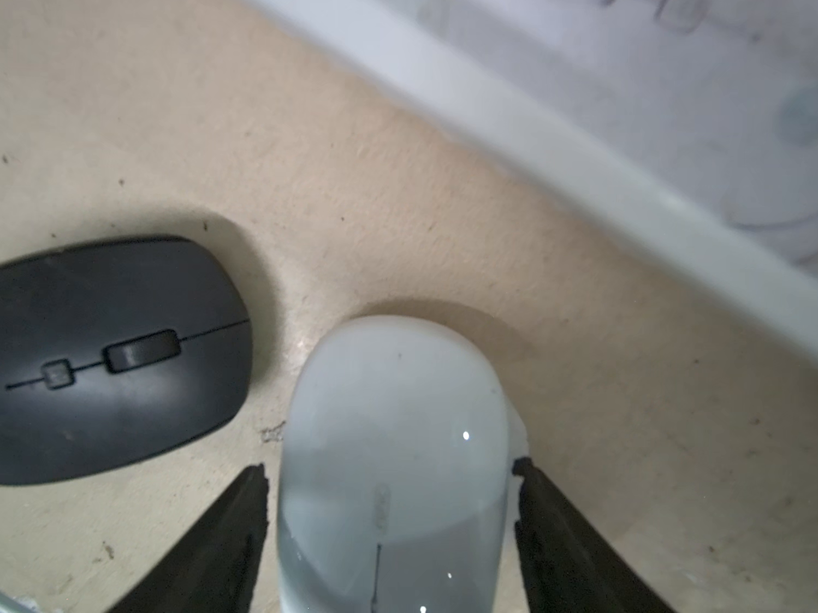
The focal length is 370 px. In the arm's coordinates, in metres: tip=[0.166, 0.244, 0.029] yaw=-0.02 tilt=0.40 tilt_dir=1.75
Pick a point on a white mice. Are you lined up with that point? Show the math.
White mice: pixel (381, 477)
Where the gripper would land: (393, 492)
Gap right in the picture: about -0.001 m
Gap up in the picture: about 0.012 m
Picture right, in the arm's axes = (cos(yaw), sin(yaw)) = (cos(-0.02), sin(-0.02)) = (1.000, -0.020)
Picture up, in the arm's axes = (-sin(yaw), cos(yaw)) = (0.020, 1.000)
Move = gap right * picture right + gap up * picture up = -0.001 * (1.000, -0.020) + 0.012 * (0.020, 1.000) = (-0.001, 0.012) m
Goal = tip + move = (0.166, 0.244) + (-0.001, 0.012) = (0.165, 0.256) m
Length of the move = sqrt((-0.001)^2 + 0.012^2) = 0.012 m
Lined up (within 0.02 m)? 0.012 < 0.02, so yes
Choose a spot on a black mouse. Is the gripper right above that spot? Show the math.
Black mouse: pixel (78, 359)
Where the gripper would land: (393, 492)
Gap right in the picture: about -0.083 m
Gap up in the picture: about 0.031 m
Picture right, in the arm's axes = (cos(yaw), sin(yaw)) = (cos(-0.02), sin(-0.02)) = (1.000, -0.020)
Picture up, in the arm's axes = (-sin(yaw), cos(yaw)) = (0.020, 1.000)
Move = gap right * picture right + gap up * picture up = -0.083 * (1.000, -0.020) + 0.031 * (0.020, 1.000) = (-0.082, 0.033) m
Goal = tip + move = (0.166, 0.244) + (-0.082, 0.033) = (0.084, 0.277) m
Length of the move = sqrt((-0.082)^2 + 0.033^2) = 0.088 m
Lined up (within 0.02 m)? 0.088 >= 0.02, so no
